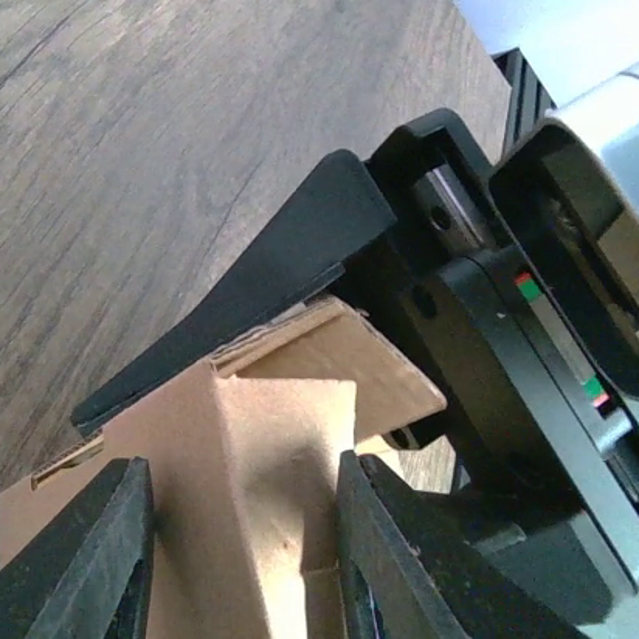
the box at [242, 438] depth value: 9cm
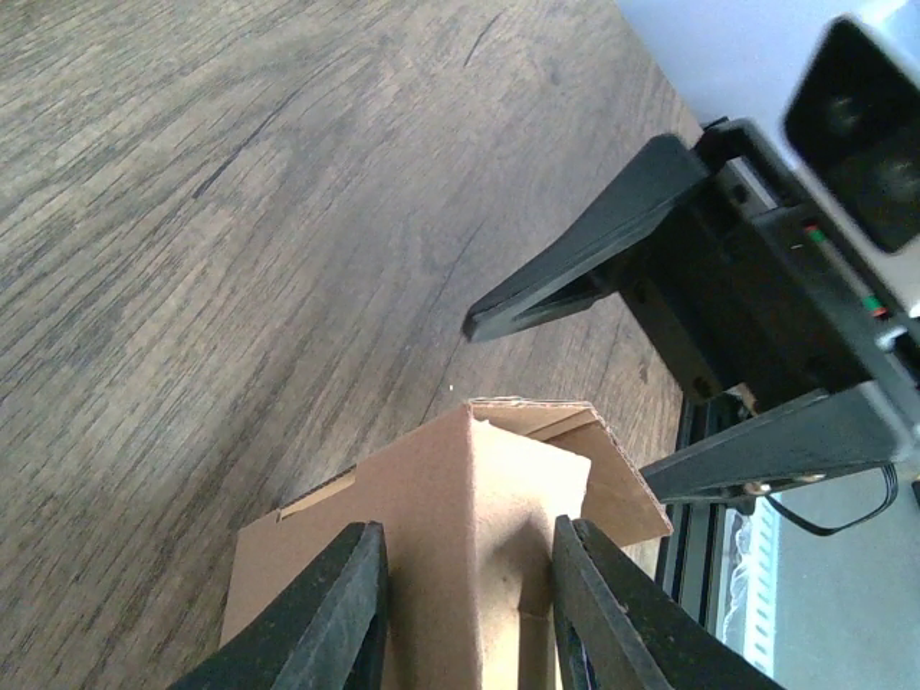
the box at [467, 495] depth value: 8cm
